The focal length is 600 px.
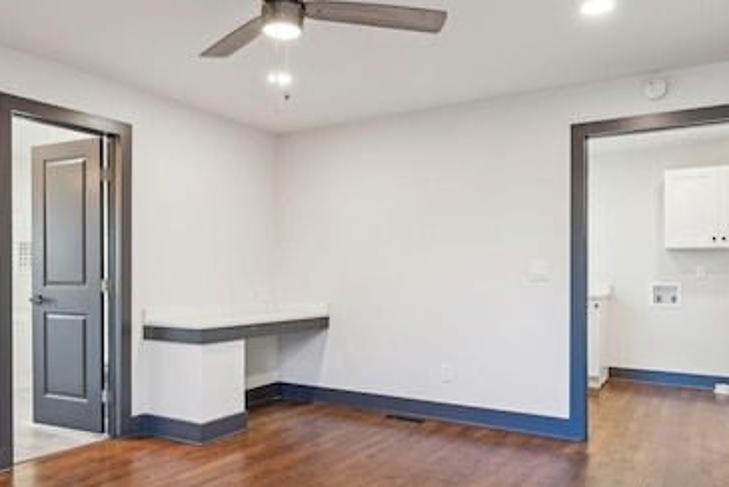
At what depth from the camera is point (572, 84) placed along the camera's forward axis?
169 inches

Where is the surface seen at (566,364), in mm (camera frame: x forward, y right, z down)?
(4201, 1423, 860)

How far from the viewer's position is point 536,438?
13.9 ft

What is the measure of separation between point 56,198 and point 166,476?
7.55 ft

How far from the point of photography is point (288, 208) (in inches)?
222

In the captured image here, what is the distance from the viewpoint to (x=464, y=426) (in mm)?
4545

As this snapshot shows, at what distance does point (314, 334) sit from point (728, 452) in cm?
328

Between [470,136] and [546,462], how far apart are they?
8.00 feet

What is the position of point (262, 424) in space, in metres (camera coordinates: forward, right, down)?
(4.62, -0.80, 1.42)

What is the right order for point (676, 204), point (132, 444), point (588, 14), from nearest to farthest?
point (588, 14) < point (132, 444) < point (676, 204)

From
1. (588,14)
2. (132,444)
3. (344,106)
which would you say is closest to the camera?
(588,14)

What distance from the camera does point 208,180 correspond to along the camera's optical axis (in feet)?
16.3

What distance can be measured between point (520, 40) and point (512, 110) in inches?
42.4

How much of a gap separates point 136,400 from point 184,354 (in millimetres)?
537

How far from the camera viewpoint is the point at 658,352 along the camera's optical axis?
6.30 meters

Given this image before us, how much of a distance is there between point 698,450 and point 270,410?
3.25m

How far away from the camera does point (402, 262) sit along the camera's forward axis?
5006mm

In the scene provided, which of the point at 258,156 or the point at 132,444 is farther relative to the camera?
the point at 258,156

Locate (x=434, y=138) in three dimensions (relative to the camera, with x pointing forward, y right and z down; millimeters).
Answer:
(4889, 560, -828)

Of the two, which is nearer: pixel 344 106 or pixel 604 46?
pixel 604 46

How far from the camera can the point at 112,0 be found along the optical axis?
2993 mm

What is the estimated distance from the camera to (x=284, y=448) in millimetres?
3972

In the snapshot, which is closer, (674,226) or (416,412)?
(416,412)
